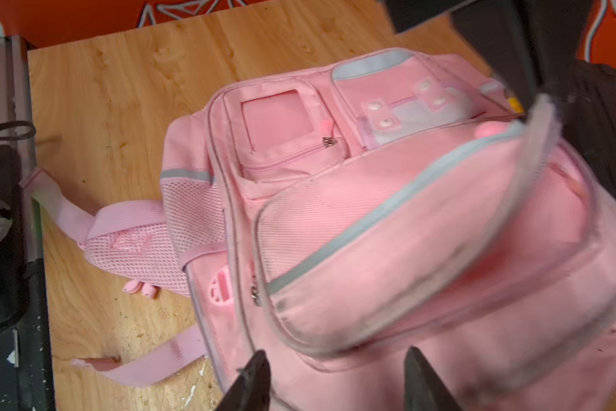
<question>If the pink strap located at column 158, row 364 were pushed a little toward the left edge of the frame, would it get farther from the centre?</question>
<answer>yes</answer>
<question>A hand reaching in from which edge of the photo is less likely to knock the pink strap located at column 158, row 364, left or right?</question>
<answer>right</answer>
